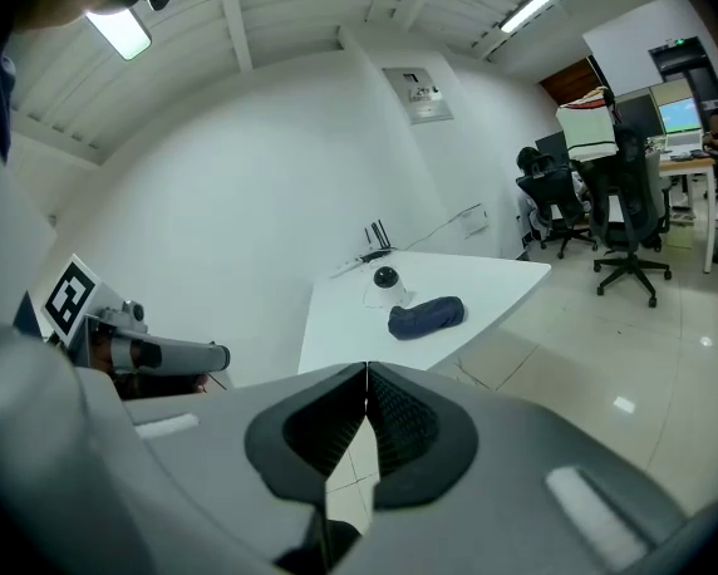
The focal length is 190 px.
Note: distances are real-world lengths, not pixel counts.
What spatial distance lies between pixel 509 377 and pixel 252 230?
1.801m

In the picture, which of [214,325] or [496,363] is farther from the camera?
[214,325]

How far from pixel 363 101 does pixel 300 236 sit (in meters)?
1.256

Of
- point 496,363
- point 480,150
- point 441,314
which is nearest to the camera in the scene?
point 441,314

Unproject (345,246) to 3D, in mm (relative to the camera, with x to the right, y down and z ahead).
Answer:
(-99, -300, 1373)

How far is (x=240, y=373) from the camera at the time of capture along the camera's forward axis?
1.377m

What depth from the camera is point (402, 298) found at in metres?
0.475

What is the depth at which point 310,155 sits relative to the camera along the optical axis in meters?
1.178

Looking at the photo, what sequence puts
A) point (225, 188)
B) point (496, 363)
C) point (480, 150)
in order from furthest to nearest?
point (480, 150) > point (225, 188) > point (496, 363)

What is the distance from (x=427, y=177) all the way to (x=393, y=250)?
67.0 centimetres

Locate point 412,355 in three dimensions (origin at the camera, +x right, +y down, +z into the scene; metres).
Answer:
(0.090, 0.118, 0.311)

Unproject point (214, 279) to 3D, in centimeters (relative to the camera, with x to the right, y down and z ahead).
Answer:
(-105.7, -4.1, 120.9)

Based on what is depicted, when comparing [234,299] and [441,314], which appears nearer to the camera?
[441,314]

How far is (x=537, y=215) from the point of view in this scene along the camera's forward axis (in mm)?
1342

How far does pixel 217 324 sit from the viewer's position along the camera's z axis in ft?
4.177

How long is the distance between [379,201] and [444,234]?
56.0cm

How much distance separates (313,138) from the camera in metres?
1.153

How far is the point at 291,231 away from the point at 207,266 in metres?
0.681

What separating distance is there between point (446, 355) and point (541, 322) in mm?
1231

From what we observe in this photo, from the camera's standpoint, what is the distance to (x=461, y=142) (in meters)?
1.198

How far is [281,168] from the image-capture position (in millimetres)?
1157

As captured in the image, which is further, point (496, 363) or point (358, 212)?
point (358, 212)

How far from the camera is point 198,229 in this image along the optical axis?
1.113m
